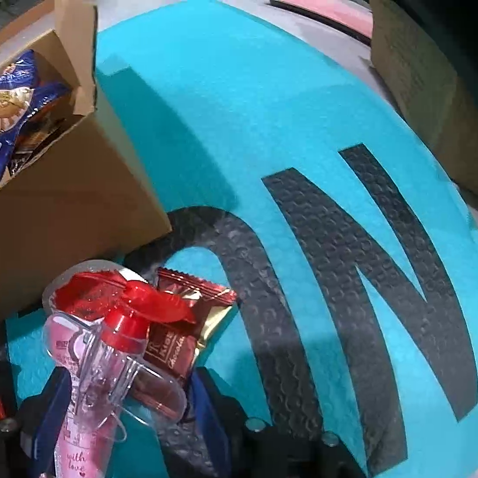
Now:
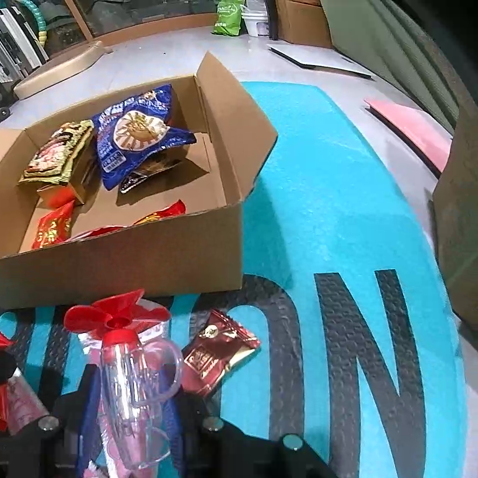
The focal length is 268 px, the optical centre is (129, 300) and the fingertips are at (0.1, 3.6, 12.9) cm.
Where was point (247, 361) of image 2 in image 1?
[225, 325]
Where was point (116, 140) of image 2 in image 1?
out of view
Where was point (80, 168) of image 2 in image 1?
out of view
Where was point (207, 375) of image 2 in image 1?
[177, 362]
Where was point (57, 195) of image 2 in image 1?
out of view
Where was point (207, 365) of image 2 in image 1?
[172, 349]
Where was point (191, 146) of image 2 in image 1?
[75, 100]
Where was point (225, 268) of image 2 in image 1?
[134, 212]
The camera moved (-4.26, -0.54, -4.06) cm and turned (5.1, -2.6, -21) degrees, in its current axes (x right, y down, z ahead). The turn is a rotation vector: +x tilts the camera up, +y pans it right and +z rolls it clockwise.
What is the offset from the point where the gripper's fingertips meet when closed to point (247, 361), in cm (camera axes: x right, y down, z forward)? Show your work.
Same point in image 1: (225, 325)
Lens distortion: too large to triangulate
Depth ~ 16.4 cm
Right of the camera ~ 7.9 cm
Down from the camera ~ 4.1 cm
From the fingertips = (right, down, depth) - fingertips = (7.9, 4.1, 16.4) - (0.1, 3.6, 12.9) = (7.8, 0.5, 3.5) cm
Between the fingers? no
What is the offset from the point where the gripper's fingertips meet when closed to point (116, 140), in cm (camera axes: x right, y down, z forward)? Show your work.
Same point in image 1: out of view, so can't triangulate
Depth ~ 21.7 cm
Right of the camera ~ -1.2 cm
Down from the camera ~ -14.9 cm
From the fingertips = (right, down, depth) - fingertips = (-1.2, -14.9, 21.7) - (0.1, 3.6, 12.9) = (-1.3, -18.5, 8.8) cm
Between the fingers? no
